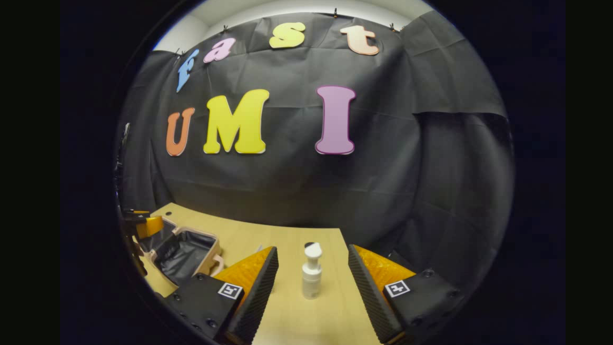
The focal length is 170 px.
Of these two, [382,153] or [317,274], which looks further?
[382,153]

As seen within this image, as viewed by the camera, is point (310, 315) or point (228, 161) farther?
point (228, 161)

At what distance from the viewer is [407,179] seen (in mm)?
786

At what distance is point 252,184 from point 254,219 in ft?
0.68

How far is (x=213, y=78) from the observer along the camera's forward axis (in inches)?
28.01

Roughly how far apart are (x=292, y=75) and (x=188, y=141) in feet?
2.20

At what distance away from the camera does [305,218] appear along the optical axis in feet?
2.67

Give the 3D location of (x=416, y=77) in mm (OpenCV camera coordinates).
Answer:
(593, -615, 671)

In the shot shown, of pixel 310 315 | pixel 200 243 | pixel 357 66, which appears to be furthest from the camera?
pixel 357 66

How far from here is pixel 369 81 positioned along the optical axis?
69.6cm

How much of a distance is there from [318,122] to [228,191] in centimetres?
56.9

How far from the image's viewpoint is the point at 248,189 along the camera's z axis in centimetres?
79.4

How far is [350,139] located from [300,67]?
0.48 m

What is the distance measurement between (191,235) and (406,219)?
1045 mm

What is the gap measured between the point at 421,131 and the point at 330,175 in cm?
56.5

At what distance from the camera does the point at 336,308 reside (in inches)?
12.42

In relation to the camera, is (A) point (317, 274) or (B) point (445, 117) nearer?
(A) point (317, 274)

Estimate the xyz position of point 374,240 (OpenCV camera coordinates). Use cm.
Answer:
(37.8, 42.3, 84.2)

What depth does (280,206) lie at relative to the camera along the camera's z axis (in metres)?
0.81

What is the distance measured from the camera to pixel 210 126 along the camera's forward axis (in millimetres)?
746

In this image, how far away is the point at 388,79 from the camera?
710 millimetres

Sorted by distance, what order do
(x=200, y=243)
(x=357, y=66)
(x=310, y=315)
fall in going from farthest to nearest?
(x=357, y=66)
(x=200, y=243)
(x=310, y=315)

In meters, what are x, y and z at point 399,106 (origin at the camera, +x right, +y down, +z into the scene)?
(0.465, -0.396, 0.731)
